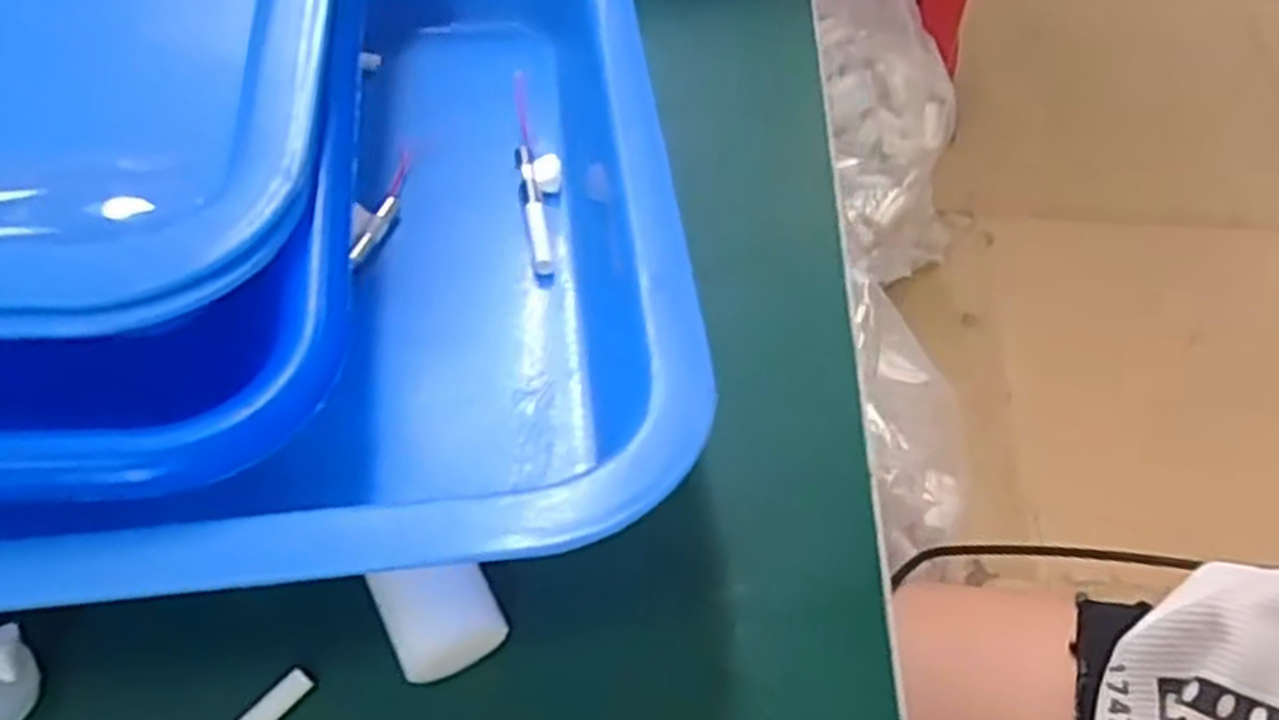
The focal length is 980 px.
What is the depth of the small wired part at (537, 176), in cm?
25.1
